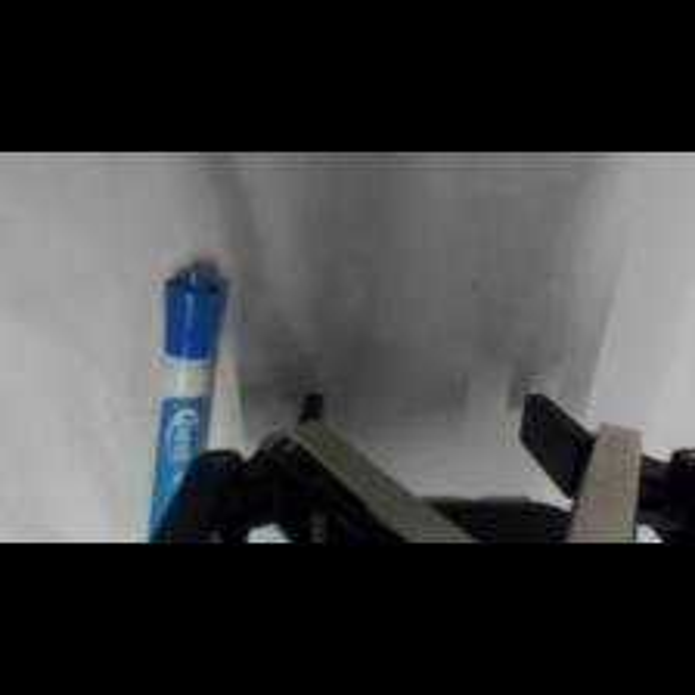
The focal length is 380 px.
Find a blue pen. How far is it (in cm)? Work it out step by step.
Location: (193, 302)
Edge pixels: (161, 400), (204, 403)
Span in pixels = √((204 − 161)² + (403 − 400)²) = 43 px
Physical span ≈ 1.3 cm
Depth = focal length × physical span ÷ span in pixels = 380 × 1.3 ÷ 43 = 11.5 cm
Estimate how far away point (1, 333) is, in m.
0.124
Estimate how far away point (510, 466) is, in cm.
18.4
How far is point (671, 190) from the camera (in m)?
0.149
